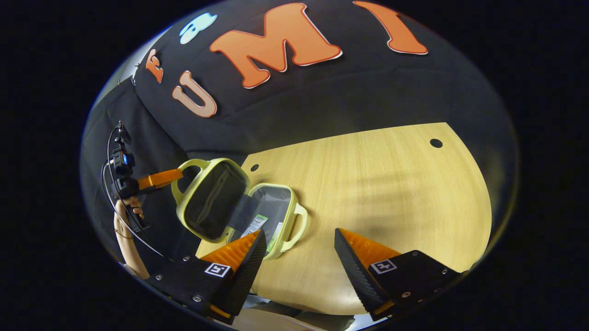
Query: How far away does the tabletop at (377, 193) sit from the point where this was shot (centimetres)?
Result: Roughly 39.6 centimetres from the viewpoint.
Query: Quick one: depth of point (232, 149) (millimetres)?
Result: Around 872 millimetres.
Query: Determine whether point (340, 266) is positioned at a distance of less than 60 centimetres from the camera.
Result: Yes
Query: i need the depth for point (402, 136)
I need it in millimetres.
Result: I'd say 480 millimetres.
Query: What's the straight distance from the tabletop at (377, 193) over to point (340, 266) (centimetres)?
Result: roughly 26.5 centimetres
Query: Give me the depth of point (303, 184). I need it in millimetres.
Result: Somewhere near 558 millimetres.
